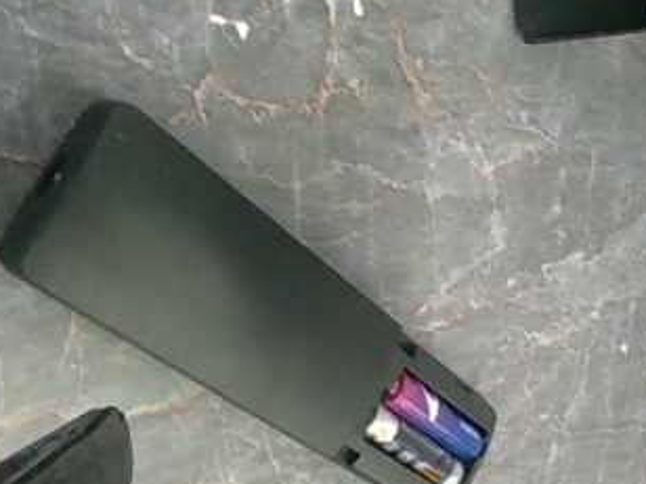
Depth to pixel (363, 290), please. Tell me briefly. 0.231m or so.
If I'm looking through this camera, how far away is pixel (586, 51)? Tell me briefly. Somewhere near 0.265m.
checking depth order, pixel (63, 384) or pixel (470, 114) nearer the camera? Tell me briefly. Pixel (63, 384) is nearer.
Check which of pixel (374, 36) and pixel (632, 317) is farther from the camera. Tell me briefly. It's pixel (632, 317).
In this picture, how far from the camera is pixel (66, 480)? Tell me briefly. It's 0.122m away.
